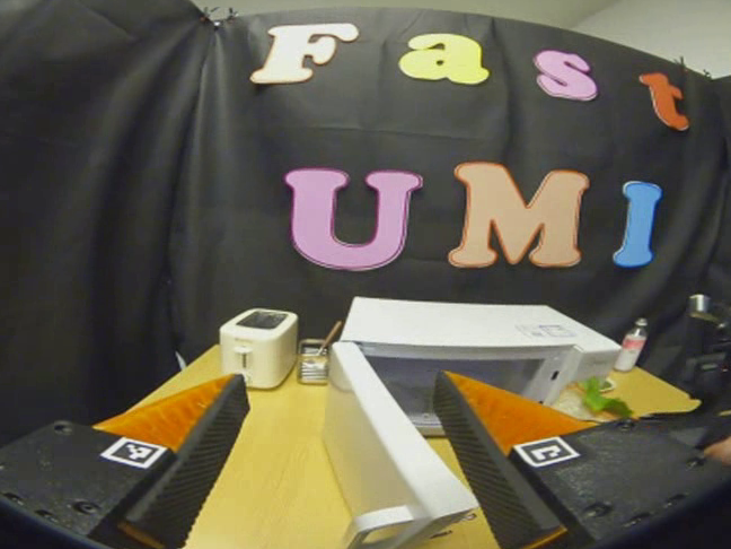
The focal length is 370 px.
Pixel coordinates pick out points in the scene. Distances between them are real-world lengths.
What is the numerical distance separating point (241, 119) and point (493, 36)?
28.05 inches

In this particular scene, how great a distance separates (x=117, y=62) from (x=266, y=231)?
62.0cm

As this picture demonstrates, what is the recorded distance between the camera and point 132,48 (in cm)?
55.8

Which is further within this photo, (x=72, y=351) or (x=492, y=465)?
(x=72, y=351)

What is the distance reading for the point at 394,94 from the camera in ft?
2.506

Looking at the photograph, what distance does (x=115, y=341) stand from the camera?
27.64 inches

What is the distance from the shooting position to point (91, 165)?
574 millimetres

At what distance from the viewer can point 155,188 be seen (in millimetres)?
773

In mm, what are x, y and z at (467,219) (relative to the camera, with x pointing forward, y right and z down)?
(832, 247, -146)

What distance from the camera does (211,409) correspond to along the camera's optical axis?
0.358ft

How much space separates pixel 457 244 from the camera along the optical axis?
2.786 ft

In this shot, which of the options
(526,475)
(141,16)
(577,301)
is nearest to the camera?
(526,475)

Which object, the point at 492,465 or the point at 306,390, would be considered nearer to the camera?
the point at 492,465

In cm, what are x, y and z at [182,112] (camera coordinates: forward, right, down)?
(77.2, -48.4, -48.0)

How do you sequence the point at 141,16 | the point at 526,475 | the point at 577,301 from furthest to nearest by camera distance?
the point at 577,301
the point at 141,16
the point at 526,475

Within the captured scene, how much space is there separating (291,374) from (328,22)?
1024mm

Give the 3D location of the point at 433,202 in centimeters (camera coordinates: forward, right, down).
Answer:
(82.7, 16.4, -19.1)

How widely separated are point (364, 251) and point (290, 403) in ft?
1.423

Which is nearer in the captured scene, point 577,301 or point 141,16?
point 141,16

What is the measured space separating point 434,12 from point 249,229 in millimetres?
826

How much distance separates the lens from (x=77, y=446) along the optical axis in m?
0.061

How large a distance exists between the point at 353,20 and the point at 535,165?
0.632 meters

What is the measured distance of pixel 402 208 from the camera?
2.732 ft
